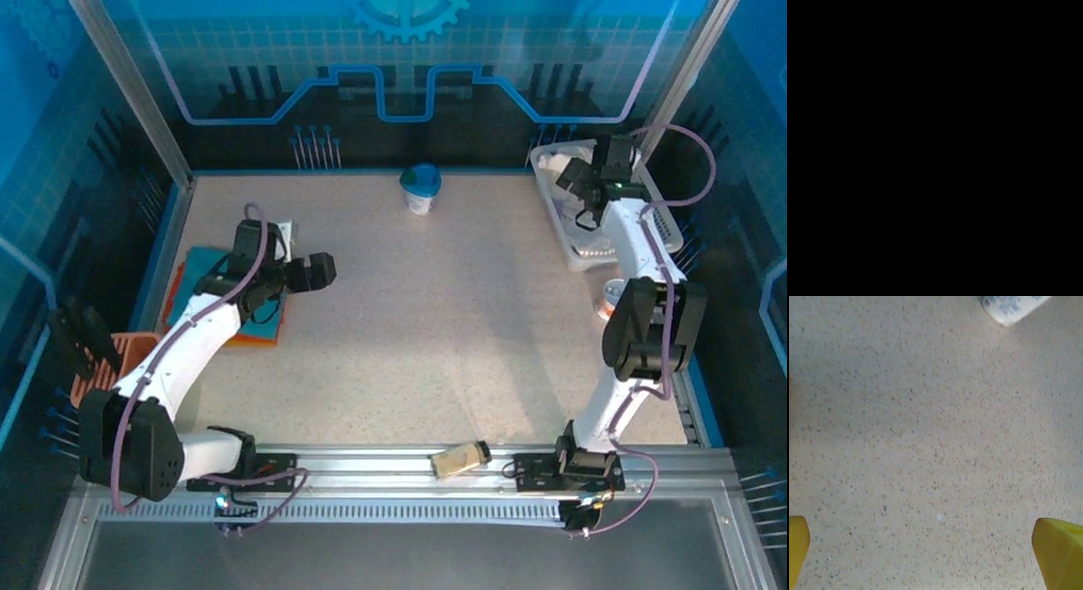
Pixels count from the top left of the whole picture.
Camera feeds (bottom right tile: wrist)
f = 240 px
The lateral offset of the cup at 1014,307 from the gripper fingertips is 13.3 centimeters to the right.
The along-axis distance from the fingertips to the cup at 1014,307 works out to 32.4 centimeters.
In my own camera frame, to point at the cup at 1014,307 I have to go up.
